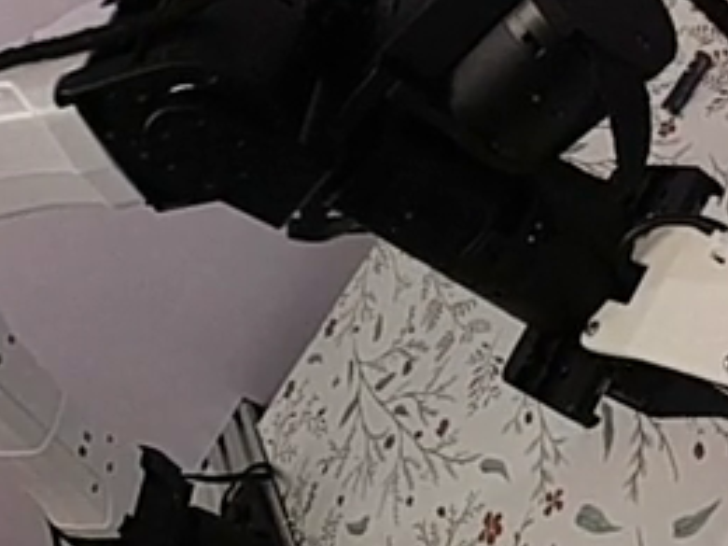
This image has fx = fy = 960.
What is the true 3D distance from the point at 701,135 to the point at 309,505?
Approximately 14.7 inches.
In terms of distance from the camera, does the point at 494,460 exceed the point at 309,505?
No
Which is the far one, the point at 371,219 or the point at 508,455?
The point at 508,455 is more distant.
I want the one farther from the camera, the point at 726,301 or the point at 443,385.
Looks like the point at 443,385.
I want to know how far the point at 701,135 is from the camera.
19.9 inches or so.
